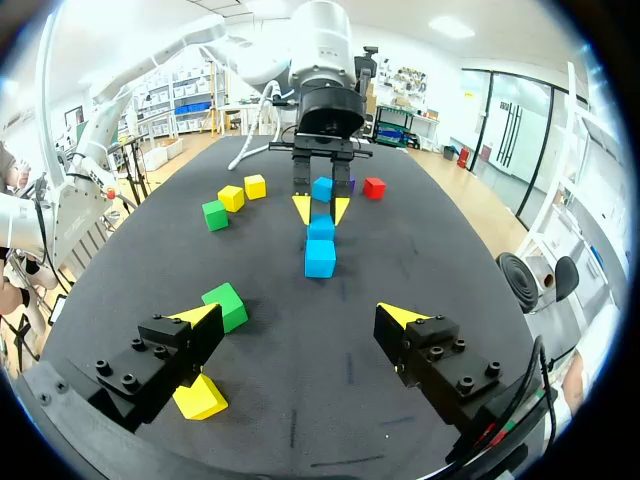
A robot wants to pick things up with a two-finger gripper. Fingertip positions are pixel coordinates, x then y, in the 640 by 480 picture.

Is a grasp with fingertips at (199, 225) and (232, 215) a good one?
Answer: Yes

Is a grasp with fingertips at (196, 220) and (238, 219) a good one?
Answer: Yes

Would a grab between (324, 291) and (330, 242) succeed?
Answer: Yes

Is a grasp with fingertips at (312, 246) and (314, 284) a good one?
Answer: Yes

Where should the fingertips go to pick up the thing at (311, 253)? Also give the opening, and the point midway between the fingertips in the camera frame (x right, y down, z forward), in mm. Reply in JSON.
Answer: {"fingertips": [[295, 262], [341, 264]], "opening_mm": 52, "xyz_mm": [14, 36, 239]}

